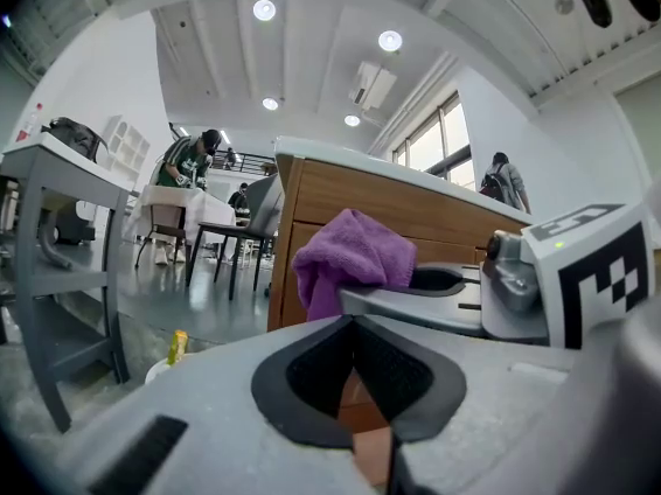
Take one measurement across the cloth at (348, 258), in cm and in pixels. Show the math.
True size ≈ 10.1 cm
Edges: (297, 279), (403, 237)
Size in pixels = √((403 - 297)² + (279 - 237)²) = 114 px
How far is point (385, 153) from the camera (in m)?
6.220
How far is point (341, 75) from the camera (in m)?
4.042
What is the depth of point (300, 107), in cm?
526.7
